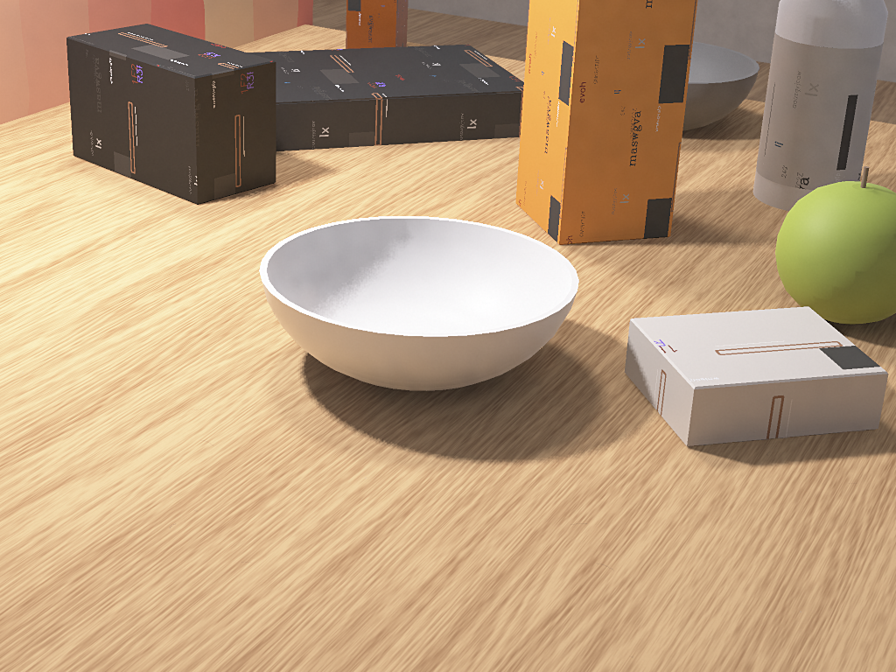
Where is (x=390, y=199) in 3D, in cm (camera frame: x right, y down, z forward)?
(-3.3, -8.0, 87.2)

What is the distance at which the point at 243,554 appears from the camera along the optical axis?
0.523m

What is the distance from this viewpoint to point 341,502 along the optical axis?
1.829 ft

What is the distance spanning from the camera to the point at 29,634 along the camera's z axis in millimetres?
475

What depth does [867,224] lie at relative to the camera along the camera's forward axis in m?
0.696

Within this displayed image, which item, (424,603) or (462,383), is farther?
(462,383)

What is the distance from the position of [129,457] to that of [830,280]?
1.099ft

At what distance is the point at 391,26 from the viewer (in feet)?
3.608

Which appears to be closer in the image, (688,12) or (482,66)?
(688,12)

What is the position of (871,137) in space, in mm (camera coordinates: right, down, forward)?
(294, -138, 1037)

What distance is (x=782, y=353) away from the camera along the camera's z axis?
0.633 m

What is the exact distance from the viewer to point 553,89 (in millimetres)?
803

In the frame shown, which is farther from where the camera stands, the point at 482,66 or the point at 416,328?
the point at 482,66

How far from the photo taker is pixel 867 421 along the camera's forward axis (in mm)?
629

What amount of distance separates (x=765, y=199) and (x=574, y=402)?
1.009 feet

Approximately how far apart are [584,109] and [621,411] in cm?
21.3

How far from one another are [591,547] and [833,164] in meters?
0.415
